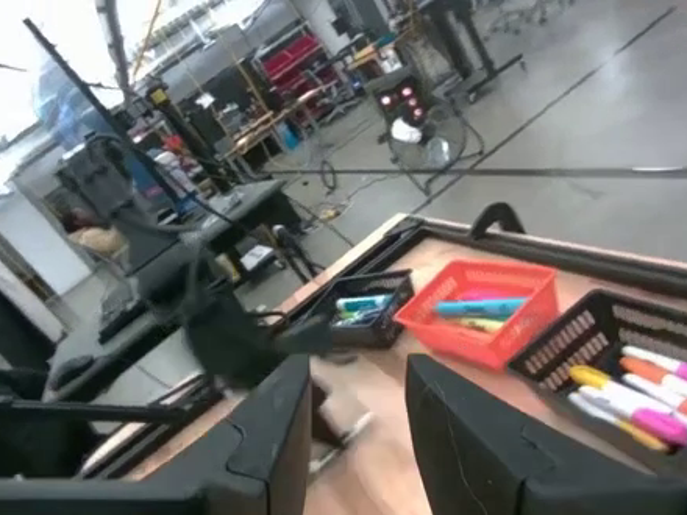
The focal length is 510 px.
### Forward distance along the approach axis, fingertips to the black basket near x=611, y=320?
About 298 millimetres.

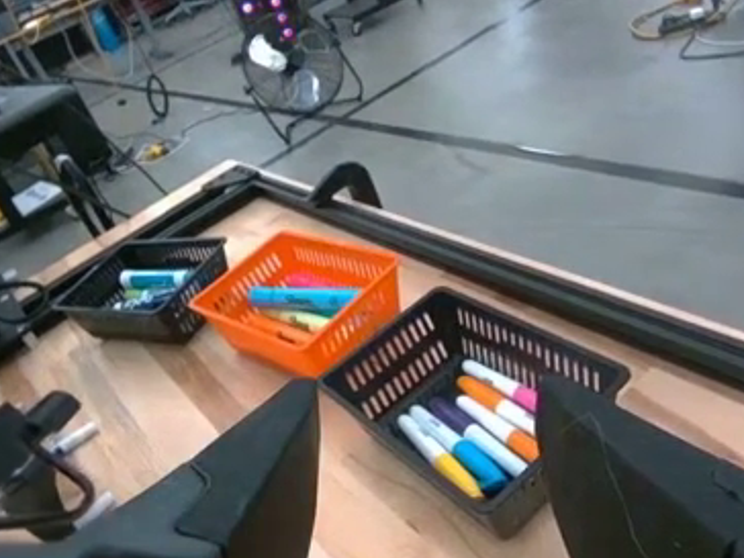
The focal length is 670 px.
### Forward distance along the approach axis, fingertips to the purple marker near x=446, y=411?
About 270 millimetres.

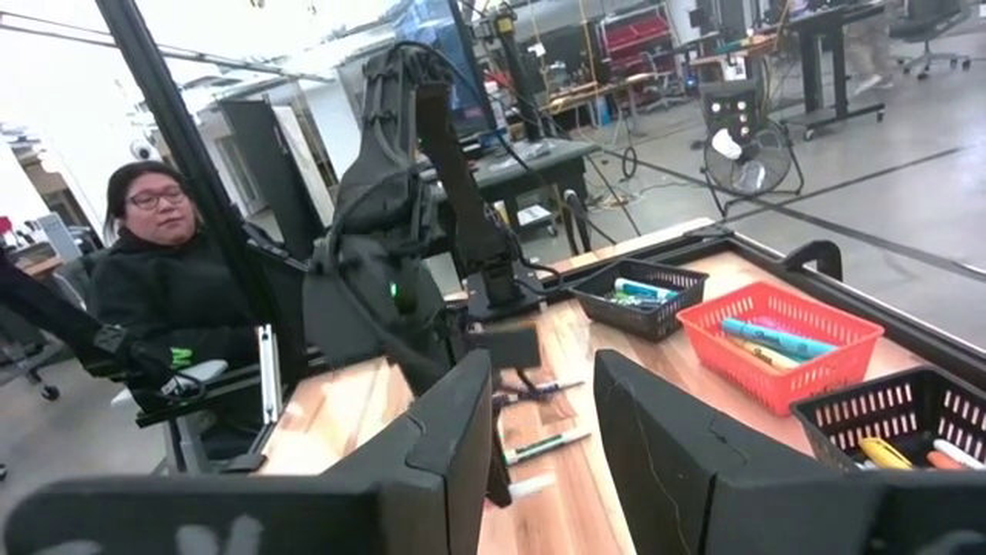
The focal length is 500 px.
### Forward distance along the approach axis, fingertips to the marker near x=556, y=441?
About 311 millimetres.

